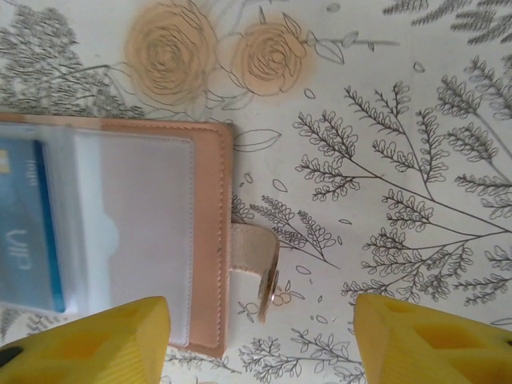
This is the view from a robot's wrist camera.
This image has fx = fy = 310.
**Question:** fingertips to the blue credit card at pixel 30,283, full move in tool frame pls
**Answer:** 115 mm left, 36 mm down, 53 mm forward

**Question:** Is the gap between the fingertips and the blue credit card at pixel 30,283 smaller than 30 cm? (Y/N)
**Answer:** Y

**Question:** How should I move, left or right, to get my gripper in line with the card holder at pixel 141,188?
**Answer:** left

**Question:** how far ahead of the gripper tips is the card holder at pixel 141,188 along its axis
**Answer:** roughly 59 mm

